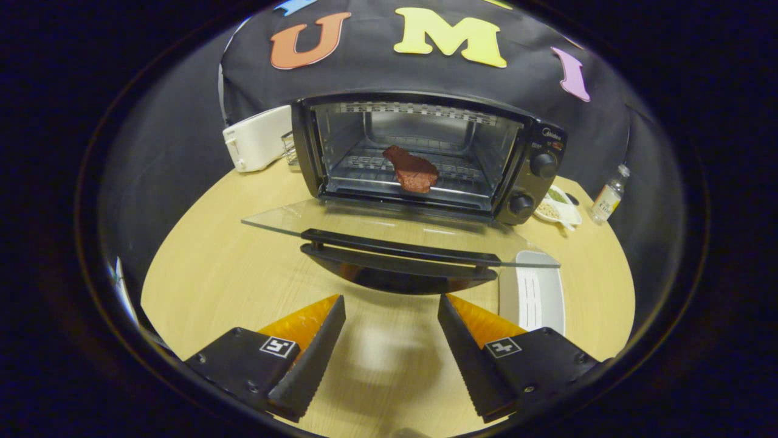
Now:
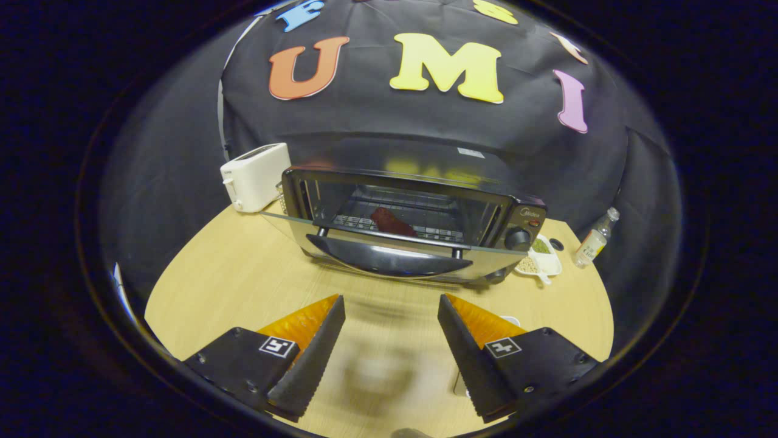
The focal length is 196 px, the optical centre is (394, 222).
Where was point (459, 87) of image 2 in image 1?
[463, 52]
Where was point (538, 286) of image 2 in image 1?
[561, 234]
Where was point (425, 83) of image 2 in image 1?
[429, 47]
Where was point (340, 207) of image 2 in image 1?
[349, 149]
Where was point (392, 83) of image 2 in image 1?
[396, 47]
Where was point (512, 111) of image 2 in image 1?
[516, 75]
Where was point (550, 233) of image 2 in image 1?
[565, 188]
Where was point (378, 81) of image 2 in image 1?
[382, 47]
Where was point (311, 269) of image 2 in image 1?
[317, 215]
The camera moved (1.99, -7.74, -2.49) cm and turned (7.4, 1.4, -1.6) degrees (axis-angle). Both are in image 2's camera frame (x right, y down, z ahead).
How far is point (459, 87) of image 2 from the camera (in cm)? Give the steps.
In image 1: (463, 52)
Lens distortion: too large to triangulate
Depth ≈ 41.5 cm
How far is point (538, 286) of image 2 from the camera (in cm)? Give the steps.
In image 1: (561, 234)
Lens distortion: too large to triangulate
Depth ≈ 29.9 cm
